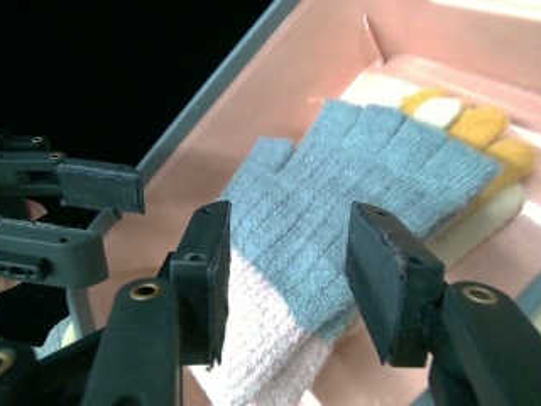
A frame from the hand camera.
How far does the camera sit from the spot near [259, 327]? Approx. 5.7 inches
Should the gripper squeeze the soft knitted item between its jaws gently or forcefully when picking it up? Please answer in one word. Gently
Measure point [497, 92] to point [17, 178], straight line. Approx. 10.2 inches
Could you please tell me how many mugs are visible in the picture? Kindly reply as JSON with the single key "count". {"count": 0}
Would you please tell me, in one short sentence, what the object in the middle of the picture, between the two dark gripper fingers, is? It is a knitted glove in blue and a pale whitish colour.
